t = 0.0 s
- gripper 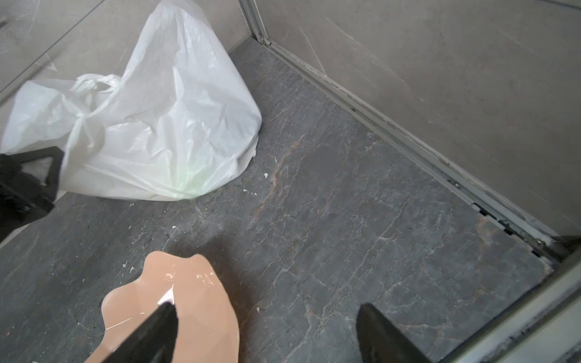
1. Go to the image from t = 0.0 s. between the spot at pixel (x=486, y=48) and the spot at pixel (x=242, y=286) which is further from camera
the spot at pixel (x=242, y=286)
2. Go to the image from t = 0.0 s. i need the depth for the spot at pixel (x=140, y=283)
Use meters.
0.322 meters
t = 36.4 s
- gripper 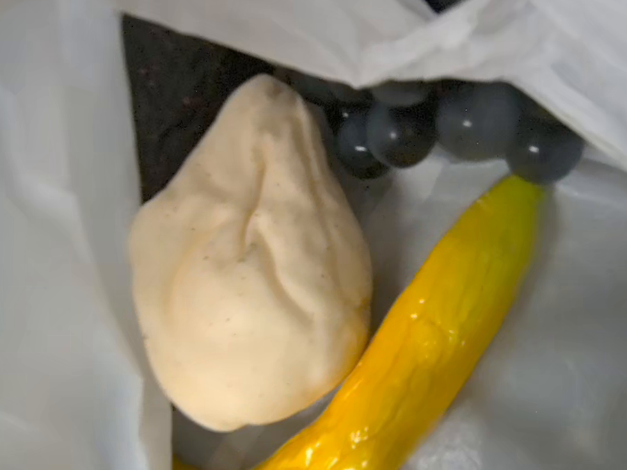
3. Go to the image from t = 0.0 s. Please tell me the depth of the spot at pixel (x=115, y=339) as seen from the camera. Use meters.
0.299 meters
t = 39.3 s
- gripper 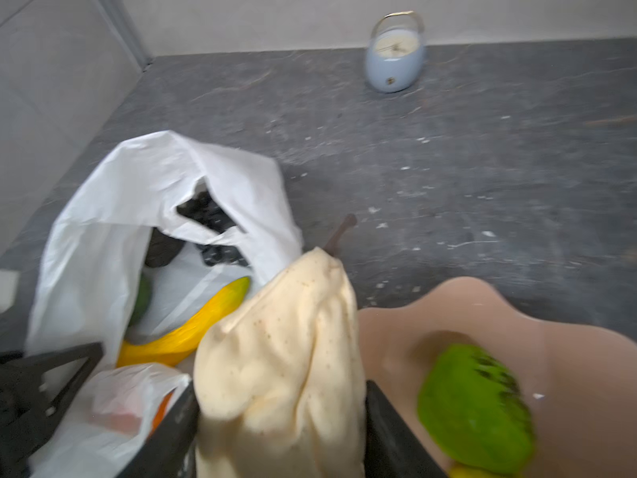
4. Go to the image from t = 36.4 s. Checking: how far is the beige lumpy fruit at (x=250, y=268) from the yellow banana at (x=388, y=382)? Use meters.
0.046 meters
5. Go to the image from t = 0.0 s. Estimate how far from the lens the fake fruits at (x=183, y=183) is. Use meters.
0.381 meters
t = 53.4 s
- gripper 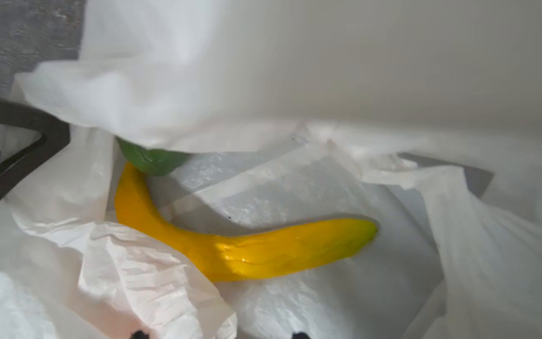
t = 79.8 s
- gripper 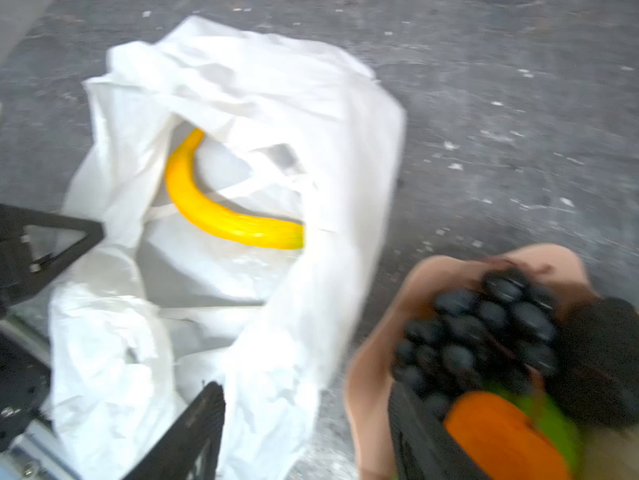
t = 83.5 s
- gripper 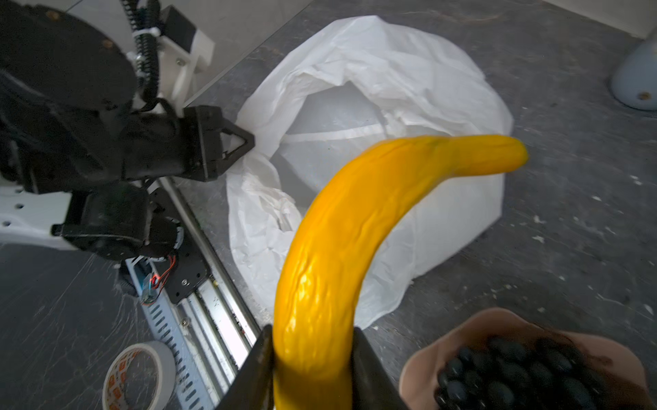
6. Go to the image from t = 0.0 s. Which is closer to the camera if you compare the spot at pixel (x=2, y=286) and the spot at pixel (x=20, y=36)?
the spot at pixel (x=20, y=36)
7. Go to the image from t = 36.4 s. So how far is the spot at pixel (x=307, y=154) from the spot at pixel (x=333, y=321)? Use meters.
0.044 meters
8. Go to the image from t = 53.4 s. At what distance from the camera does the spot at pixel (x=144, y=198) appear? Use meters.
0.200 meters
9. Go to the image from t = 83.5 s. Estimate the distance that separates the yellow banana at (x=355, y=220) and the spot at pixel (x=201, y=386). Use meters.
0.368 meters
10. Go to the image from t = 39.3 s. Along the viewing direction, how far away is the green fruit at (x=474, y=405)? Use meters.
0.185 meters
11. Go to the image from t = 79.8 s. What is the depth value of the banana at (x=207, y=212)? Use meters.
0.266 meters
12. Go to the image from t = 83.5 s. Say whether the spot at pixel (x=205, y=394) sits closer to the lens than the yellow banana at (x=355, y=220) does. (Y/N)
N
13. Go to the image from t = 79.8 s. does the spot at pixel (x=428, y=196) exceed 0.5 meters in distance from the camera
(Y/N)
N
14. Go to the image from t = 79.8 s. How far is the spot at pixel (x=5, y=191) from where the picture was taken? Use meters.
0.313 meters
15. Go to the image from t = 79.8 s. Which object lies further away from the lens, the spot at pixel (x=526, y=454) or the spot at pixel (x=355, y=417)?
the spot at pixel (x=355, y=417)
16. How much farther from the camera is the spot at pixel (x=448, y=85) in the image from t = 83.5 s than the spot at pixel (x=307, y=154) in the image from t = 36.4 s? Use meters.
0.056 meters
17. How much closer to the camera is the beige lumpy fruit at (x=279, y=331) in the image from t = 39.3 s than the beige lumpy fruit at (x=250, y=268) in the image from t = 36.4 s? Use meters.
0.042 meters
